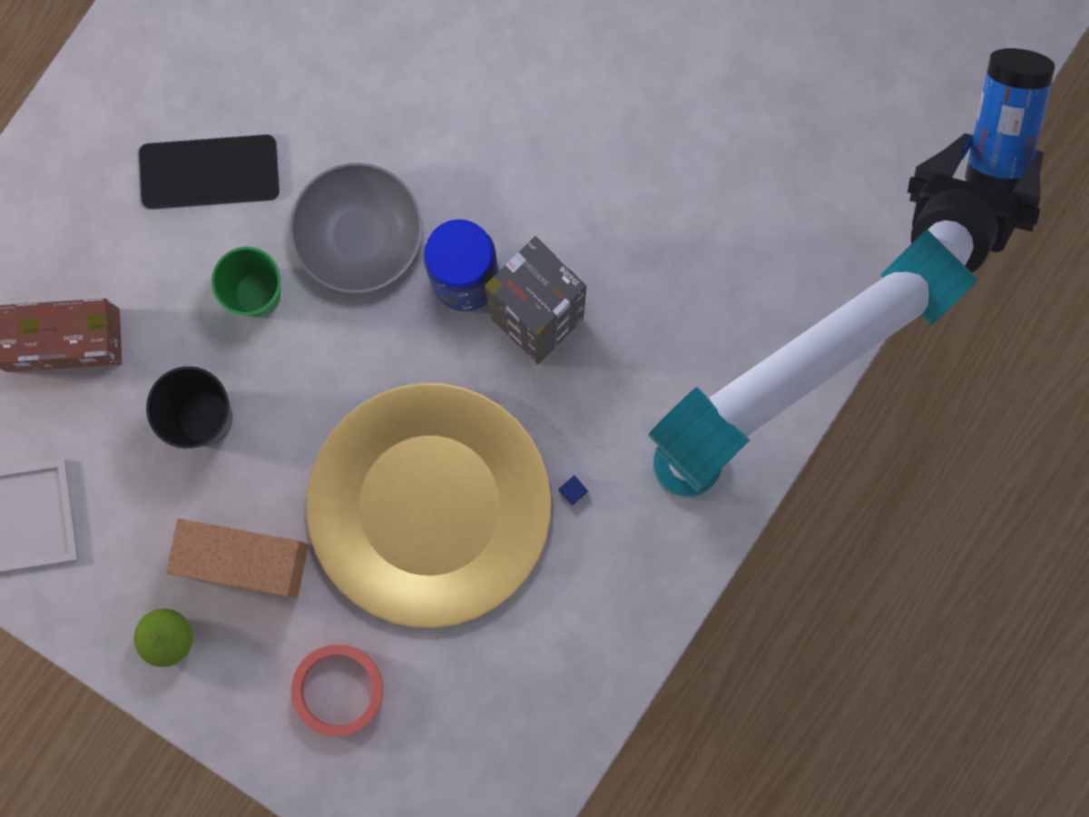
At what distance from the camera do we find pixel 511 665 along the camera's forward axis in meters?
2.14

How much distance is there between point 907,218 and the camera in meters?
2.19

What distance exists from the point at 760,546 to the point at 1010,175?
122.6 centimetres

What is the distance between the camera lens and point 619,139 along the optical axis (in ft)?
7.22

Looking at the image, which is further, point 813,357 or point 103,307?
point 103,307

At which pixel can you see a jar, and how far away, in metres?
[460,264], 2.032 metres

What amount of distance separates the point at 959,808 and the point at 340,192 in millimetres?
1439

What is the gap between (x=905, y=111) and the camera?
220.4 cm

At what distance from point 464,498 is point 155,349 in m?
0.38

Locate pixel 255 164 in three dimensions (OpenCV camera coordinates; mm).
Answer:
(-319, -269, 2192)

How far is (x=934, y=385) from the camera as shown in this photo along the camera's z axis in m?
3.06

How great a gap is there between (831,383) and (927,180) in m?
0.41

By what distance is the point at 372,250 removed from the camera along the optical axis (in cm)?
218.5

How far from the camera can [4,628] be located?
84.43 inches

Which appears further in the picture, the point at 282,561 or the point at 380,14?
the point at 380,14

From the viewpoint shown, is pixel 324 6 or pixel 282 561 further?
pixel 324 6

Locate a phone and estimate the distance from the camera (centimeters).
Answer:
[209, 172], 219.2 centimeters

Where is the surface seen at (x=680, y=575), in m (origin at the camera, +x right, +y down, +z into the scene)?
(0.147, 0.180, 2.147)

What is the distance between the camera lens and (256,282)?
218.2 cm
